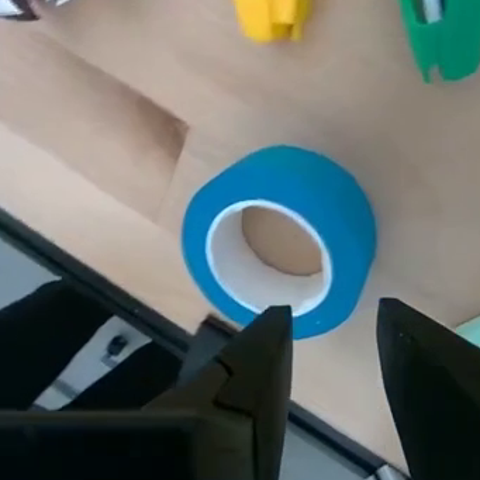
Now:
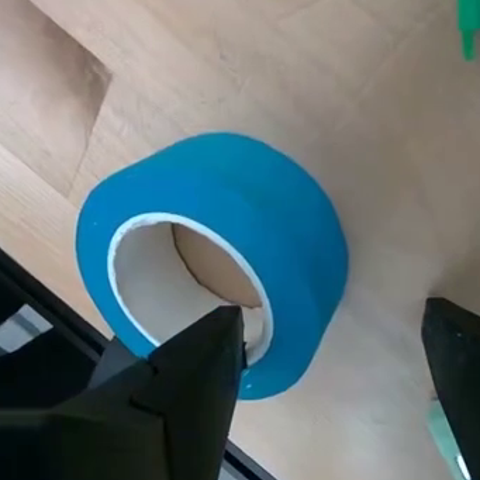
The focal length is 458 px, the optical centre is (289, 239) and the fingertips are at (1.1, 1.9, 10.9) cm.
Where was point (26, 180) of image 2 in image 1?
[126, 212]
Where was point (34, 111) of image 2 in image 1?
[130, 163]
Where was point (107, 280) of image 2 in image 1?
[206, 262]
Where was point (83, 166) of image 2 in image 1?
[167, 196]
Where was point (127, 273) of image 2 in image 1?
[220, 256]
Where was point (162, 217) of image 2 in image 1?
[246, 204]
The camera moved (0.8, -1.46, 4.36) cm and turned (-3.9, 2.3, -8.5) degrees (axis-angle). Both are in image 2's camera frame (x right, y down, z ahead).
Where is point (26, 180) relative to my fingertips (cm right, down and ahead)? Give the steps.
Match in image 1: (126, 212)
Lens distortion: small
With the camera's turn undone = (126, 212) rotated by (3.9, -2.3, 8.5) degrees = (112, 154)
Parallax in x = 112 − 26 = 86 px
Pixels from centre = 112 − 289 = -177 px
Depth = (focal length × move right − pixels from centre × move ahead) ÷ parallax = (458 × 0.8 − (-177) × 4.36) ÷ 86 = (366.4 − (-771.72)) ÷ 86 = 1138.12 ÷ 86 = 13.2 cm
Right of the camera = (x − centre x) × depth ÷ focal length = (26 − 289) × 13.2 ÷ 458 = -7.6 cm
Down from the camera = (y − centre y) × depth ÷ focal length = (180 − 239) × 13.2 ÷ 458 = -1.7 cm
Offset = (right, down, depth) − fingertips = (-7.6, -1.7, 13.2) − (1.1, 1.9, 10.9) = (-8.7, -3.6, 2.3) cm
Between the fingers? no
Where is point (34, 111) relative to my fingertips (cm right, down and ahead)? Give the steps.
Match in image 1: (130, 163)
Lens distortion: small
With the camera's turn undone = (130, 163) rotated by (3.9, -2.3, 8.5) degrees = (122, 104)
Parallax in x = 122 − 34 = 88 px
Pixels from centre = 122 − 289 = -167 px
Depth = (focal length × move right − pixels from centre × move ahead) ÷ parallax = (458 × 0.8 − (-167) × 4.36) ÷ 88 = (366.4 − (-728.12)) ÷ 88 = 1094.52 ÷ 88 = 12.4 cm
Right of the camera = (x − centre x) × depth ÷ focal length = (34 − 289) × 12.4 ÷ 458 = -6.9 cm
Down from the camera = (y − centre y) × depth ÷ focal length = (111 − 239) × 12.4 ÷ 458 = -3.5 cm
Offset = (right, down, depth) − fingertips = (-6.9, -3.5, 12.4) − (1.1, 1.9, 10.9) = (-8.0, -5.4, 1.5) cm
Between the fingers? no
